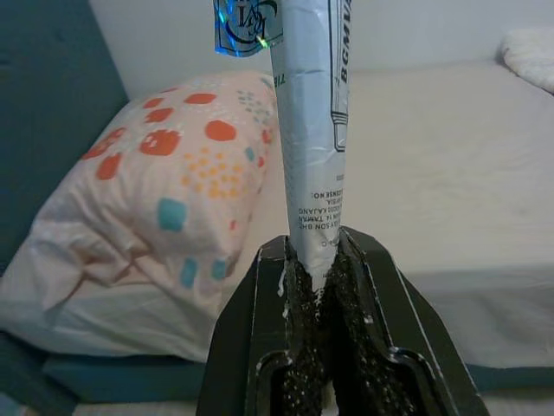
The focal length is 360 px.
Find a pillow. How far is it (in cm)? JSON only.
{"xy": [152, 208], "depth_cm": 53.3}
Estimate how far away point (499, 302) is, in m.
0.549
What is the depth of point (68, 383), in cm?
76.1
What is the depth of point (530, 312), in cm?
55.9
